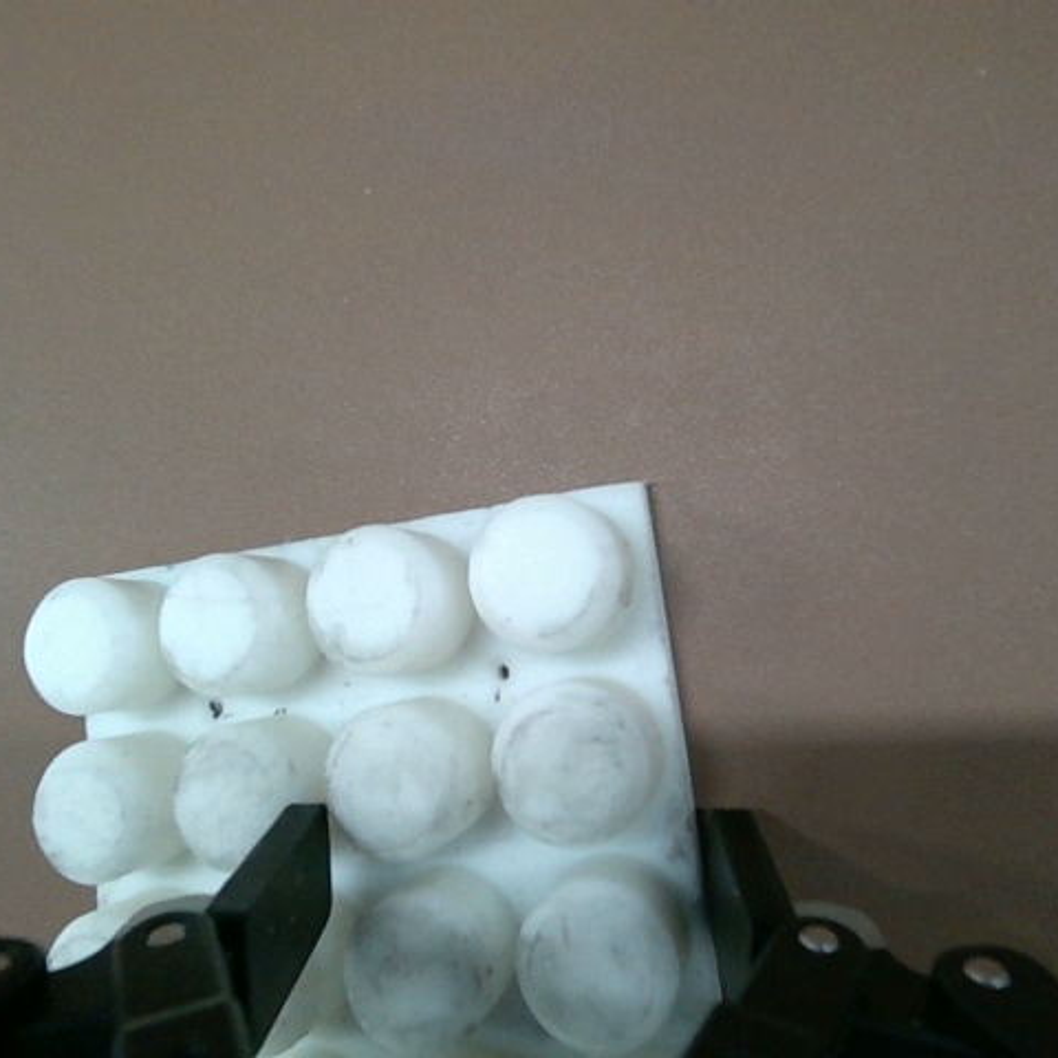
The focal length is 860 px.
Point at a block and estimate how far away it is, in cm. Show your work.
Position in the image: (452, 677)
Edges: (48, 853), (685, 764)
Size in the image = sqrt((685 - 48)^2 + (853 - 764)^2) = 643 px
True size: about 12.3 cm
Distance from the camera = focal length * true size / size in the image = 860 * 12.3 / 643 = 16.5 cm
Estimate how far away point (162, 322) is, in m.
0.201
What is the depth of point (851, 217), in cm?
16.3
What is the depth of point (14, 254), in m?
0.215
